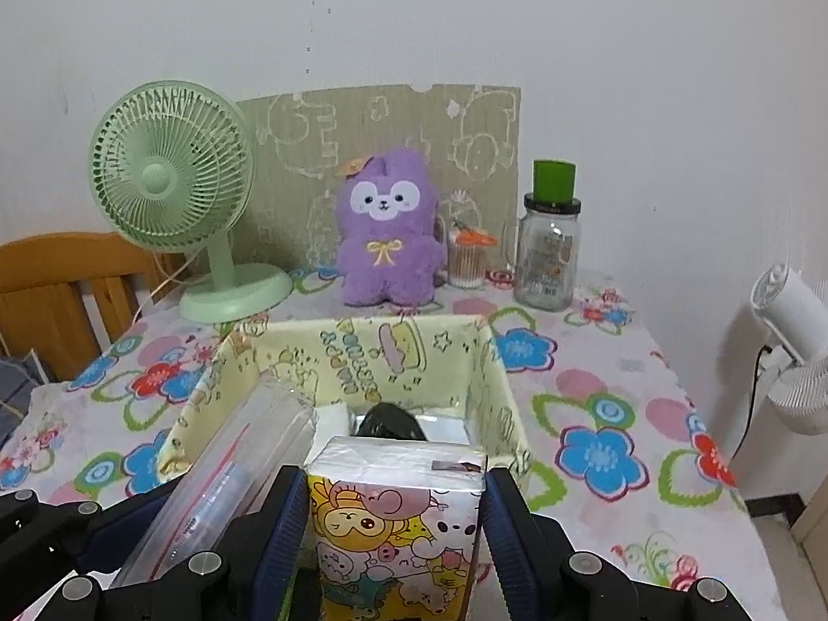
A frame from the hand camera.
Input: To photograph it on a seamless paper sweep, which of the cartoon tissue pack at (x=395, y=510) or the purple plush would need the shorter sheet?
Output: the cartoon tissue pack
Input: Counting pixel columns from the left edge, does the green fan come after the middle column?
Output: no
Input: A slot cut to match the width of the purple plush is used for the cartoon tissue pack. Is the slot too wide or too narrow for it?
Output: too wide
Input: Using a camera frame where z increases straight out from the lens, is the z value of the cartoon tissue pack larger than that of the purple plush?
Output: no
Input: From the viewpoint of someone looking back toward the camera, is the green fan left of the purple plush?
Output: no
